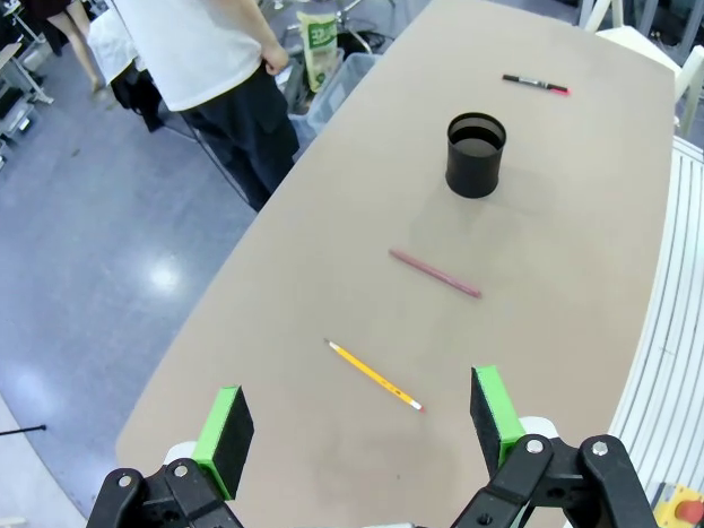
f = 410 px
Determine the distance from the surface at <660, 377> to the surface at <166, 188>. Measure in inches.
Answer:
The distance from the surface at <660, 377> to the surface at <166, 188> is 87.9 inches.
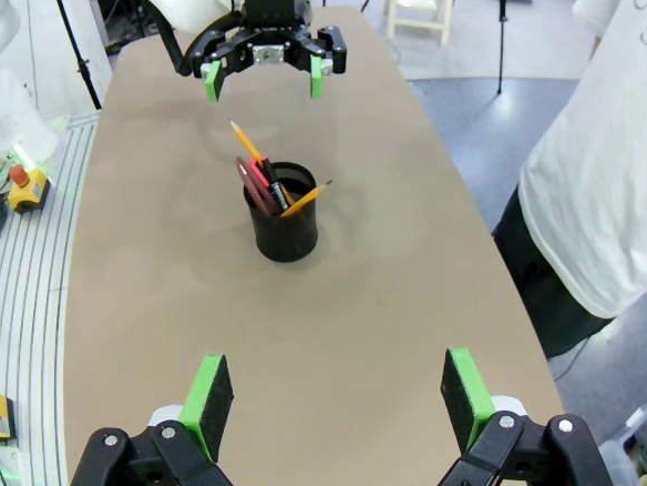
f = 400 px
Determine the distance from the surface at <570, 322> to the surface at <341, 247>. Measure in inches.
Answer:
The distance from the surface at <570, 322> to the surface at <341, 247> is 19.4 inches.
